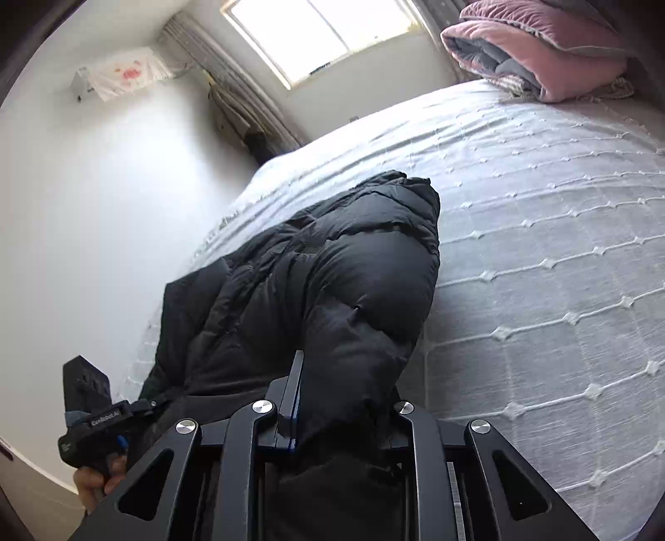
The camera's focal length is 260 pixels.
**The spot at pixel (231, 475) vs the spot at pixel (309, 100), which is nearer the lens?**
the spot at pixel (231, 475)

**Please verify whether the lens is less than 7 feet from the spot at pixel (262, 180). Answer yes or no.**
yes

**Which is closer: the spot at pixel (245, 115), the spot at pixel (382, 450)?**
the spot at pixel (382, 450)

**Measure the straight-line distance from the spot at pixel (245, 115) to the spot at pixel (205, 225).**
around 3.8 feet

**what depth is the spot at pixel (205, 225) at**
around 6.0 feet

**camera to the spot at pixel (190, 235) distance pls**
around 5.6 feet

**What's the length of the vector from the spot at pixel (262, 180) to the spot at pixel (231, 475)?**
around 4.6 feet

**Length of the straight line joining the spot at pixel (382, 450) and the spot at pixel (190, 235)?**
around 6.7 feet

